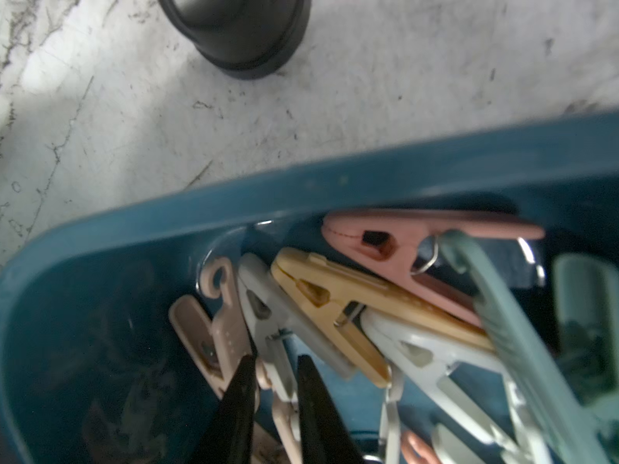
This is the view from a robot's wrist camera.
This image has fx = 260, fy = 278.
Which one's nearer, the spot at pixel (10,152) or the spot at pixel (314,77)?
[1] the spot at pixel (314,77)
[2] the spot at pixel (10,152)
[1]
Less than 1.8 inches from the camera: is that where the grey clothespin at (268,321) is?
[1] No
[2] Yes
[1]
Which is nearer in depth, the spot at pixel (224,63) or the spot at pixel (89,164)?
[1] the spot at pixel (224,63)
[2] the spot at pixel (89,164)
[1]
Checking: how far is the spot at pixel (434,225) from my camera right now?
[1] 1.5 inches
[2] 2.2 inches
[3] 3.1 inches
[3]
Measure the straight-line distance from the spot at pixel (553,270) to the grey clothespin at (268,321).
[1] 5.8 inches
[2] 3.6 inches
[2]
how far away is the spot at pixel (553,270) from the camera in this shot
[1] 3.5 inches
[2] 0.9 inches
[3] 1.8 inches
[1]
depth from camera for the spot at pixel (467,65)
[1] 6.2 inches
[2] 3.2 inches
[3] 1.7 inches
[2]
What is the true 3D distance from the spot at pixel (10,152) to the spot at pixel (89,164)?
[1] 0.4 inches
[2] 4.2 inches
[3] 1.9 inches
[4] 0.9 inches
[3]
